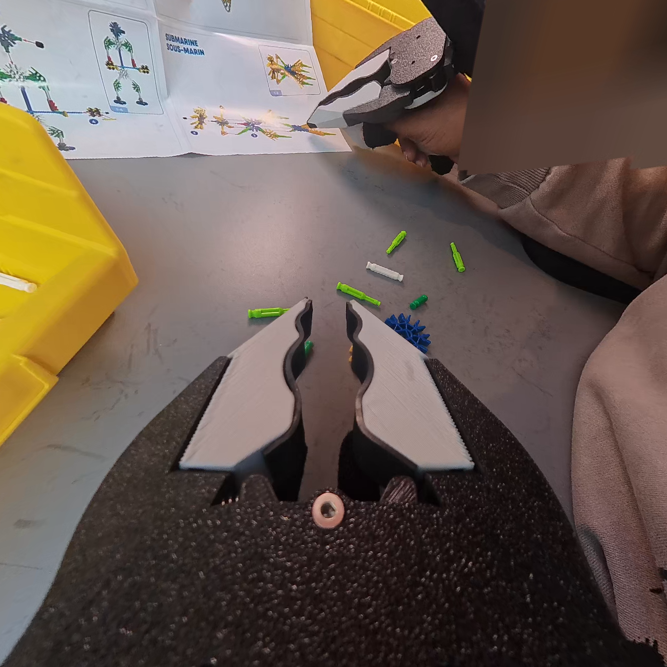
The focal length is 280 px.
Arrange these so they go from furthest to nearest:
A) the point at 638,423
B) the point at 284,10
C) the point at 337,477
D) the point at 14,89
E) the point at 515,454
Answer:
the point at 284,10 → the point at 14,89 → the point at 638,423 → the point at 337,477 → the point at 515,454

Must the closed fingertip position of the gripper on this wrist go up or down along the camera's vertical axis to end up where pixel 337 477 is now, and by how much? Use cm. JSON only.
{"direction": "down", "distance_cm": 9.4}

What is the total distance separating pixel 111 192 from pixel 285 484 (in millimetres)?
258

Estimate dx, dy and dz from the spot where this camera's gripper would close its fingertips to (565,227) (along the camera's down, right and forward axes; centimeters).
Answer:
(-9.3, 23.4, 13.0)

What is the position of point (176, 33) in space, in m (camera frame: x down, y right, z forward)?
(-0.299, -0.157, 0.280)

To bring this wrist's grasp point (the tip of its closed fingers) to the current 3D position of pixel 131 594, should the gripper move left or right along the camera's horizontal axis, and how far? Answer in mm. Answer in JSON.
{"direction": "left", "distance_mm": 31}

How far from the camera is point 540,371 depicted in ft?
0.751

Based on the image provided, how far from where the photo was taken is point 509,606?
4.1 cm

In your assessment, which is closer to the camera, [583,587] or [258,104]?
[583,587]

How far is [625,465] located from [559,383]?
0.213ft

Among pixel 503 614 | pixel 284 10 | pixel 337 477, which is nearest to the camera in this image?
pixel 503 614

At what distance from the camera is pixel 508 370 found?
0.727ft

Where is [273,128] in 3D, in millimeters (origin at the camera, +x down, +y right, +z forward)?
(-240, -70, 327)

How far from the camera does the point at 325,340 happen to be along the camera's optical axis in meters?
0.199

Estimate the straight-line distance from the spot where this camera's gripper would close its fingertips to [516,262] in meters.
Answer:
0.255

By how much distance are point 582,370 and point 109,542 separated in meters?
0.317

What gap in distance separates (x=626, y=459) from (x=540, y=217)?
0.755 ft

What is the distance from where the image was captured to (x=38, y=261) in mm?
153

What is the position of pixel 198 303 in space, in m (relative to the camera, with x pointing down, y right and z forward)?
(-0.021, -0.093, 0.192)

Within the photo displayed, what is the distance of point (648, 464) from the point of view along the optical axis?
0.540 feet

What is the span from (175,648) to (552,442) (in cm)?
23.9

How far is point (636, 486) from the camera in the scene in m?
0.166

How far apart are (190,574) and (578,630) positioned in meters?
0.057

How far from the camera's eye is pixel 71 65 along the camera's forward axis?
24.4cm

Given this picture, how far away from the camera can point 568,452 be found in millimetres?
195

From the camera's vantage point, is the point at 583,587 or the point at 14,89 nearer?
the point at 583,587

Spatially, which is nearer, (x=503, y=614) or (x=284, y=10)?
(x=503, y=614)
